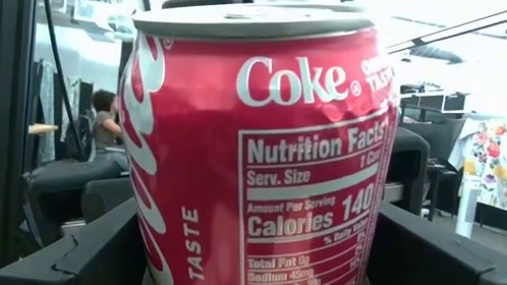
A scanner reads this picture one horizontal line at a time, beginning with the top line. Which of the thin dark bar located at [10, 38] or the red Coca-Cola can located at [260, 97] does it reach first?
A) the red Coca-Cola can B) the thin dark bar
B) the thin dark bar
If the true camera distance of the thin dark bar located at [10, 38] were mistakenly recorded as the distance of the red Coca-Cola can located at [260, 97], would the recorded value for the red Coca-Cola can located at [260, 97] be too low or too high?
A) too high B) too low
A) too high
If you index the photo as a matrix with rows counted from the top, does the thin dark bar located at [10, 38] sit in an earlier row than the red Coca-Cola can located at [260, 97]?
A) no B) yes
B) yes
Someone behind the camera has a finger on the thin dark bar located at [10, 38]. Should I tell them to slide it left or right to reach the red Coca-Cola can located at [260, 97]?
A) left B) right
B) right
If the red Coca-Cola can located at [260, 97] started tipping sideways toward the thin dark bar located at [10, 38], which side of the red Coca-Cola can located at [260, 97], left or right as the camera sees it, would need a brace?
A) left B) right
A) left
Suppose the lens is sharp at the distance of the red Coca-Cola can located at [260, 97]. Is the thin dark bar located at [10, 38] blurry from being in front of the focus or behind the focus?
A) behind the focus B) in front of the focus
A) behind the focus
